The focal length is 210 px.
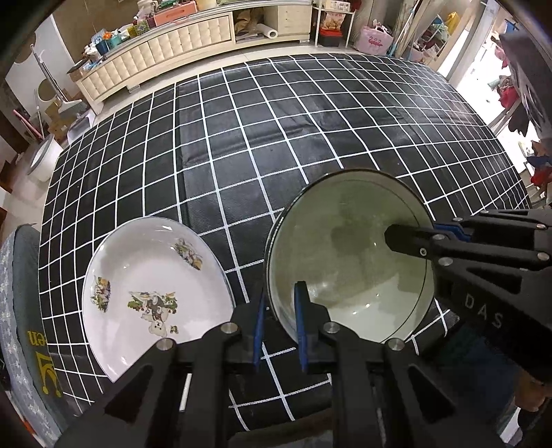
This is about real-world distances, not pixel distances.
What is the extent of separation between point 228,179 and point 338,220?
0.506 feet

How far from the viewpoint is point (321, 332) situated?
0.243ft

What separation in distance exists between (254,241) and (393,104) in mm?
356

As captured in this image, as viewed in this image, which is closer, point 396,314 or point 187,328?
point 396,314

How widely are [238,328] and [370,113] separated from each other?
1.173ft

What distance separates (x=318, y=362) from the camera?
0.210 ft

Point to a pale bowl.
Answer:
[345, 248]

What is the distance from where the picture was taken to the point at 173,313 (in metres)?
0.167

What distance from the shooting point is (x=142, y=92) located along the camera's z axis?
97.8 centimetres

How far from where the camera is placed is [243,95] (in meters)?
0.296

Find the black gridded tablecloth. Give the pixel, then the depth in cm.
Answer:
[242,138], 26.1 cm

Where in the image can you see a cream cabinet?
(173, 45)

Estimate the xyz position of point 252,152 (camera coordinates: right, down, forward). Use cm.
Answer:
(-3.3, -9.9, 25.3)

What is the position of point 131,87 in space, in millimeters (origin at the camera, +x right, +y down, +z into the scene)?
(-1035, -1016, 951)

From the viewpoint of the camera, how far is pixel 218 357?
2.37 inches

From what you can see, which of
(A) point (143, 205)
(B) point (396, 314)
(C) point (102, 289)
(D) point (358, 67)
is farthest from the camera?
(D) point (358, 67)

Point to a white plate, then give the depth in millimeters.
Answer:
(148,276), 178 millimeters

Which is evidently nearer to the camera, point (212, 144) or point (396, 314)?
point (396, 314)

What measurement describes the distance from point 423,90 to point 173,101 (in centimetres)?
56.3

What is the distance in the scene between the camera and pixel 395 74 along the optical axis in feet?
1.151

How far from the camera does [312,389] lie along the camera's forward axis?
165mm
